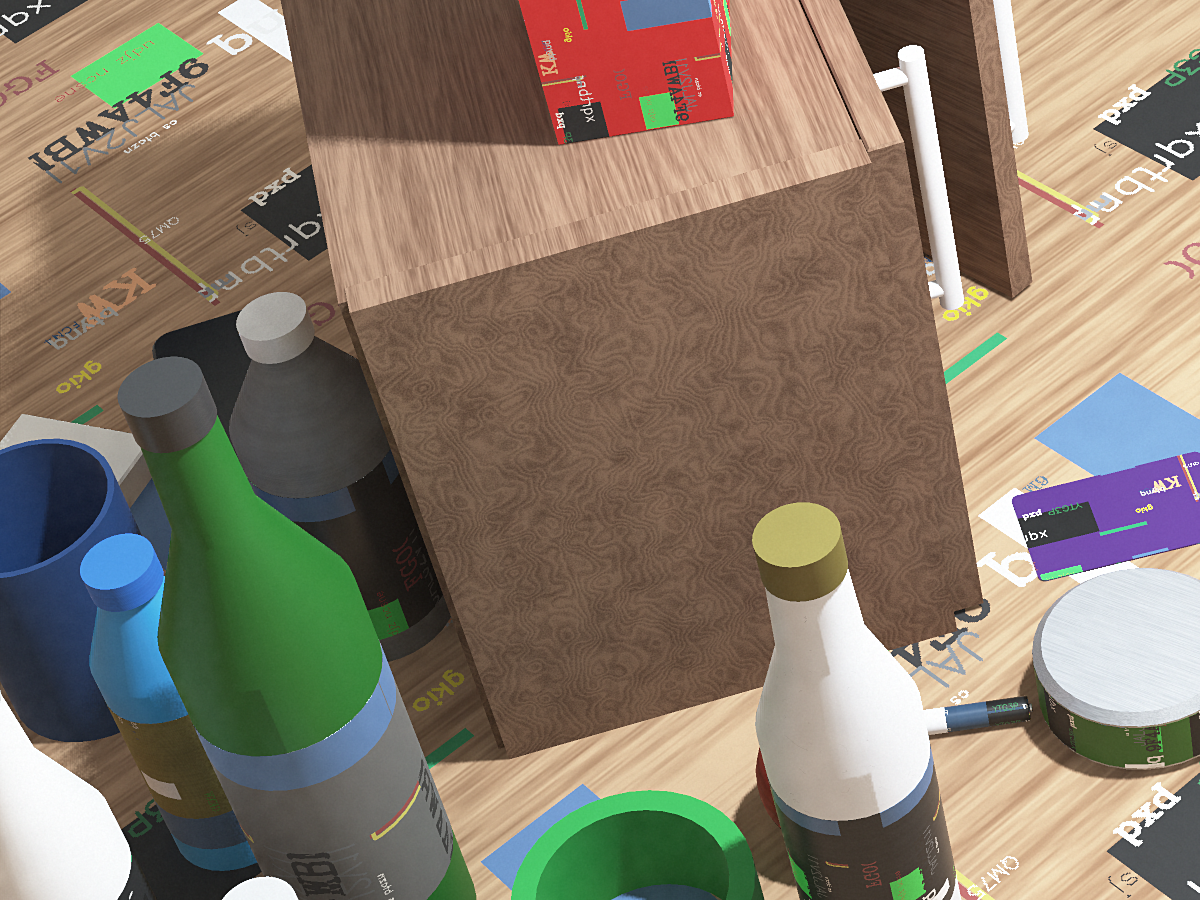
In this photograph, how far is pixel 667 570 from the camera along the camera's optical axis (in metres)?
1.171

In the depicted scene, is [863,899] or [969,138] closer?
[863,899]

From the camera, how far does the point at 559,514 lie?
1.140 m

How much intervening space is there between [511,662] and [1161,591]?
0.879ft

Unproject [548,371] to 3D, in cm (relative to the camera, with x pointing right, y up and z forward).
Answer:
(-2.0, 3.0, 109.0)

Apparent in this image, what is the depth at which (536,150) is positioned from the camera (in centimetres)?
110.2

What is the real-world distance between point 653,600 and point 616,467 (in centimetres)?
7.7

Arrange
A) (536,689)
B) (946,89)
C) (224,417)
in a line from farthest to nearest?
(224,417) > (946,89) > (536,689)

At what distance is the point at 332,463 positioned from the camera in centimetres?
120.2

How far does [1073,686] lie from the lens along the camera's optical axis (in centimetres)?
114.6

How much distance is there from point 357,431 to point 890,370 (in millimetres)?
231

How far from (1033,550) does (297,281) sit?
443mm

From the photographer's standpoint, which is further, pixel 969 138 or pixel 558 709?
pixel 969 138

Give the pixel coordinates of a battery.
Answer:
(977, 715)

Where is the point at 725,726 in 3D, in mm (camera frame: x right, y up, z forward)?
(53, -117, 1216)

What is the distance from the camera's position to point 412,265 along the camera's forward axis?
1.067 m

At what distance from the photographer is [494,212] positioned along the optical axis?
108.0cm

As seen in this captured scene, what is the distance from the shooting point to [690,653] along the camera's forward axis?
120.6 centimetres
